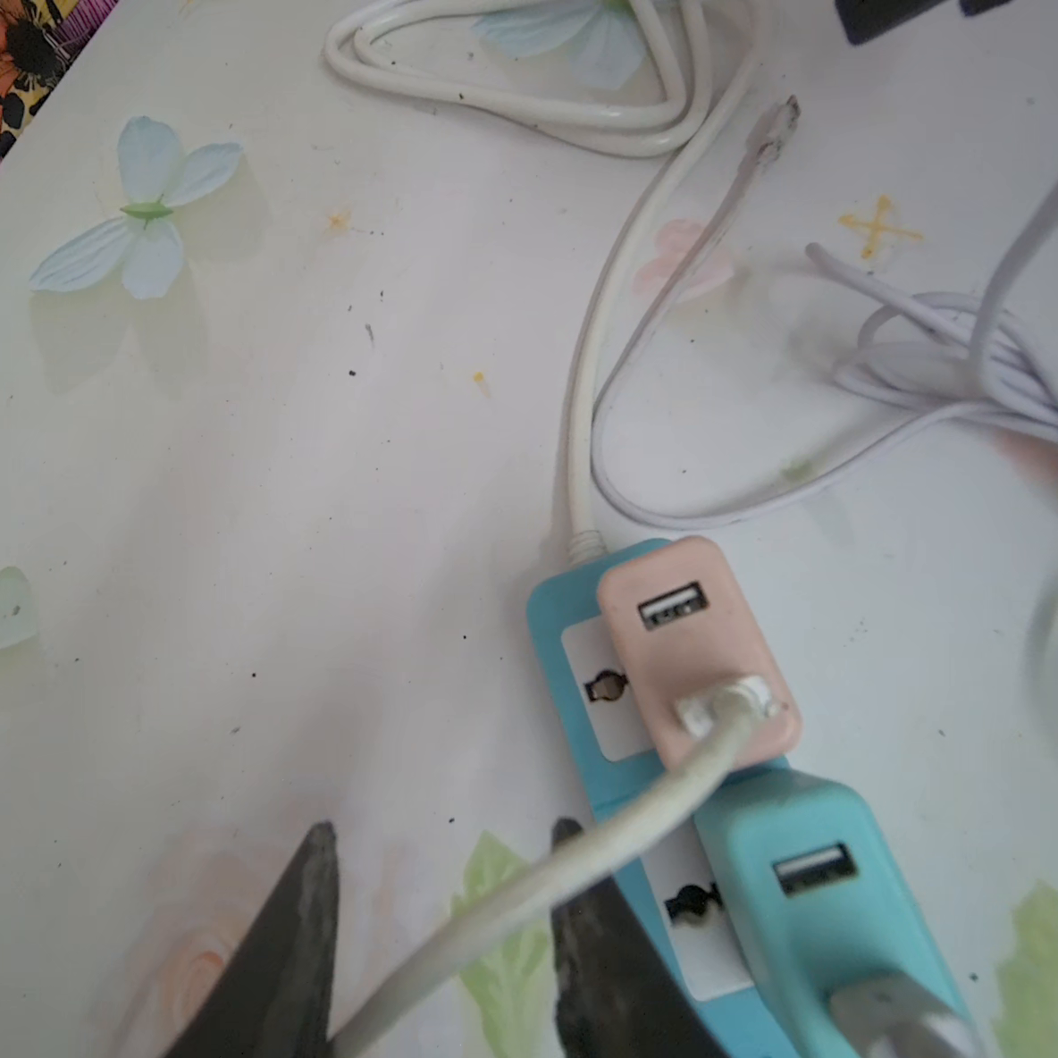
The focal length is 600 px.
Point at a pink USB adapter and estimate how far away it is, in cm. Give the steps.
Location: (692, 650)
Opposite edges: (632, 690), (762, 632)
Span in the image = sqrt((762 - 632)^2 + (690 - 632)^2) = 142 px
True span: about 2.7 cm
Depth = focal length * true span / span in the image = 600 * 2.7 / 142 = 11.4 cm
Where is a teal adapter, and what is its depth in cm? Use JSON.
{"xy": [809, 892], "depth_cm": 10.2}
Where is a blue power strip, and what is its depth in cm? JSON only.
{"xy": [558, 631], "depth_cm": 16.8}
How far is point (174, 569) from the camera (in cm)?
23.4
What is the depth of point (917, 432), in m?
0.19
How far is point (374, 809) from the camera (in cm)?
19.3
